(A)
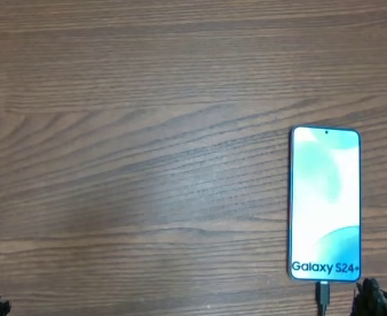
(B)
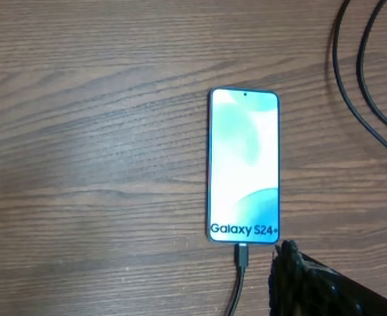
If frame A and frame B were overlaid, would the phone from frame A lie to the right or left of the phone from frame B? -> right
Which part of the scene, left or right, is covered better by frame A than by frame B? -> left
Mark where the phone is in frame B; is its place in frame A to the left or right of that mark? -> right
